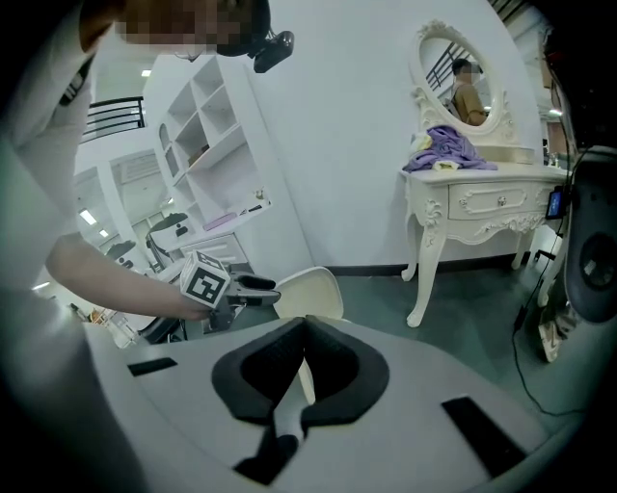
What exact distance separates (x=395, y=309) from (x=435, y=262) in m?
0.491

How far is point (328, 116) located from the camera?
69.0cm

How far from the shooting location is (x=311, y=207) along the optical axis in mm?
1030

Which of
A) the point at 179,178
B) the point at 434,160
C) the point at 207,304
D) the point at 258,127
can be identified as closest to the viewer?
the point at 207,304

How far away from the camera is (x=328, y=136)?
749mm

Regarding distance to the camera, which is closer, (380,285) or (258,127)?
(258,127)

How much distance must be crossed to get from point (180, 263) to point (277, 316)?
841 mm

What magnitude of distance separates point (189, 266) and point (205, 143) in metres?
1.367

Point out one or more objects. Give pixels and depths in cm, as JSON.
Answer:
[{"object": "lid", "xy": [311, 290], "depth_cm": 40.0}]

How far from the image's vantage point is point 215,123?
0.752 meters

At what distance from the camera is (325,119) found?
27.71 inches

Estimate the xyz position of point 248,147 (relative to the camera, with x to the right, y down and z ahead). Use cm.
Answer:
(-45.7, -72.6, 94.8)

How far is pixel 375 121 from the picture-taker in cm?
61.8

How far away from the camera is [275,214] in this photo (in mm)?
857

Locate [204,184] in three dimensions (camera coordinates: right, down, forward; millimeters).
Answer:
(-933, -530, 1103)

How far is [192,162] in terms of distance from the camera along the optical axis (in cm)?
89.1

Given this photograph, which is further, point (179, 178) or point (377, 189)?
point (179, 178)

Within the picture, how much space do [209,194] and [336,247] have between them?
122.4 cm
